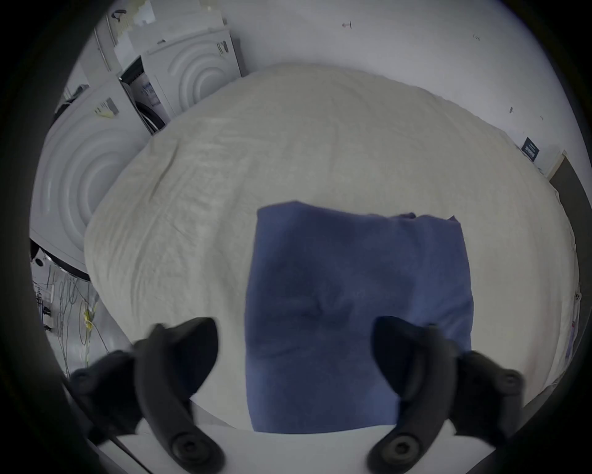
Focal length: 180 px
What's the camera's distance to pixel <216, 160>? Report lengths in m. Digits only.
0.270
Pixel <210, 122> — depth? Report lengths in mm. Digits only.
346
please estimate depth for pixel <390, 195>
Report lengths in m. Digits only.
0.208
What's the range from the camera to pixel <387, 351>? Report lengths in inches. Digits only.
2.9
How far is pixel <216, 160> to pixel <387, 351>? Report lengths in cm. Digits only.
33.9
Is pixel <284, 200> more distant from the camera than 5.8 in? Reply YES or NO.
YES
